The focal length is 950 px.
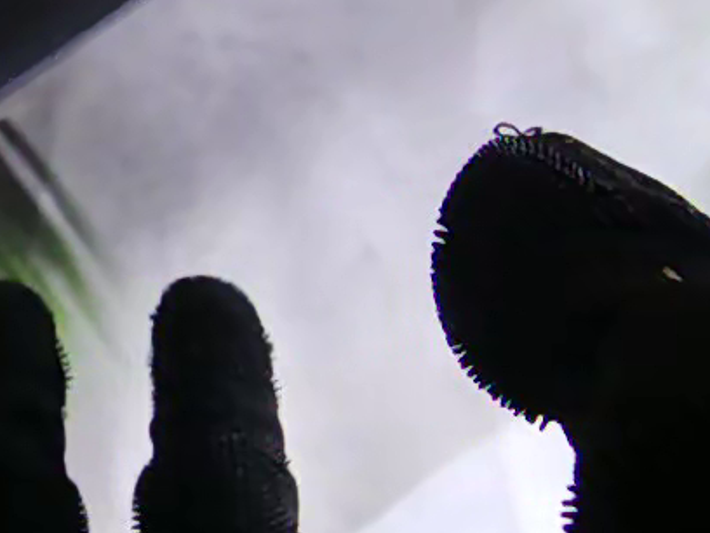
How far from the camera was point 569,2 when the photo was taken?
1.422ft

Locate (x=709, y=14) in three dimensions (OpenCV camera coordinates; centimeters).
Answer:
(14.0, -10.7, 45.4)

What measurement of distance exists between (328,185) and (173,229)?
0.208 feet

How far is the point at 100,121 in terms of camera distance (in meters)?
0.363

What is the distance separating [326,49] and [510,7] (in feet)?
0.264

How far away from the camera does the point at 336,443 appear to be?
1.235 ft

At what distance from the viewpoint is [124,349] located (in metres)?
0.358

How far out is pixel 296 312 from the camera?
37.8 centimetres

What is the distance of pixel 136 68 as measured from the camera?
36.9 cm

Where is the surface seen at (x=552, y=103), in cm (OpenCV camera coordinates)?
(7.5, -6.7, 42.5)

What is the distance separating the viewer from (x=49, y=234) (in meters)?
0.355

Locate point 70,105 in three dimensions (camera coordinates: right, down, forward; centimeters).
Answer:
(-10.9, -6.2, 36.0)

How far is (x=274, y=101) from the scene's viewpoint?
1.266 feet

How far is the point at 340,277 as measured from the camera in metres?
0.385
